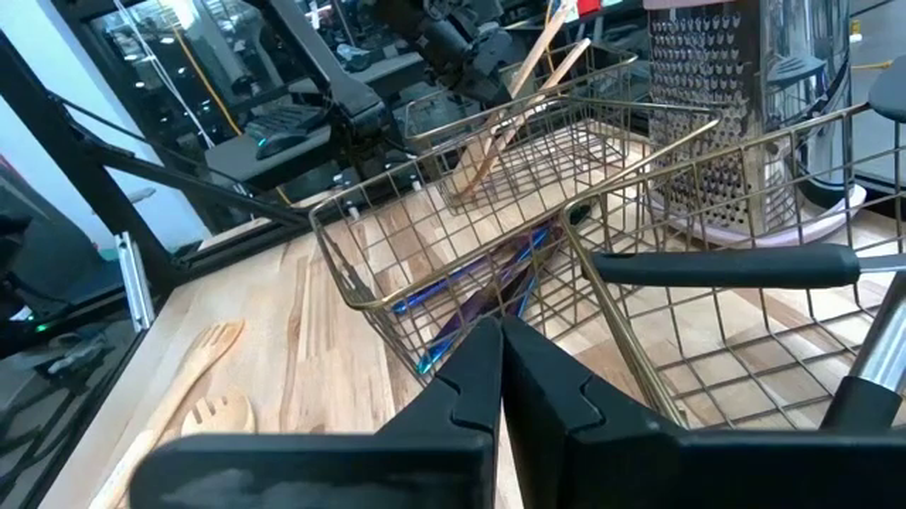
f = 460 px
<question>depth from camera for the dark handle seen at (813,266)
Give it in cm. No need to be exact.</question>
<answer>20cm.</answer>
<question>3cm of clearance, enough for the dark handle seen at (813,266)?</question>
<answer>Yes.</answer>
